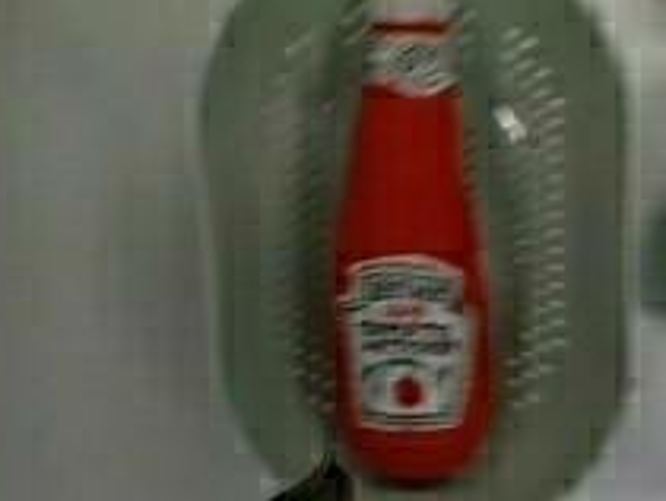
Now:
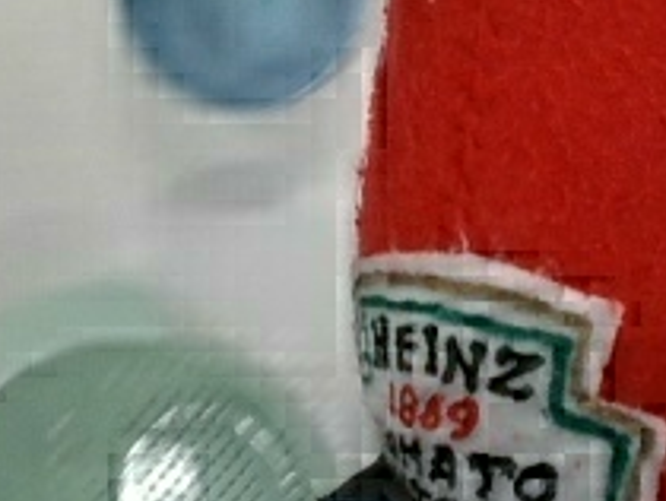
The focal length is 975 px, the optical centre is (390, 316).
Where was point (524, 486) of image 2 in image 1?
moved
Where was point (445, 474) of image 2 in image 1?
moved
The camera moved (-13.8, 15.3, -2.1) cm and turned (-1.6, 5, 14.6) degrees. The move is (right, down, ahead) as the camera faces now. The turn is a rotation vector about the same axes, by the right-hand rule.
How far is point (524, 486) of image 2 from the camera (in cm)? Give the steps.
Match in image 1: it moved, so can't triangulate
Depth: about 13.0 cm
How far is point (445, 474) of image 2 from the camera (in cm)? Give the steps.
Match in image 1: it moved, so can't triangulate
Depth: about 13.2 cm
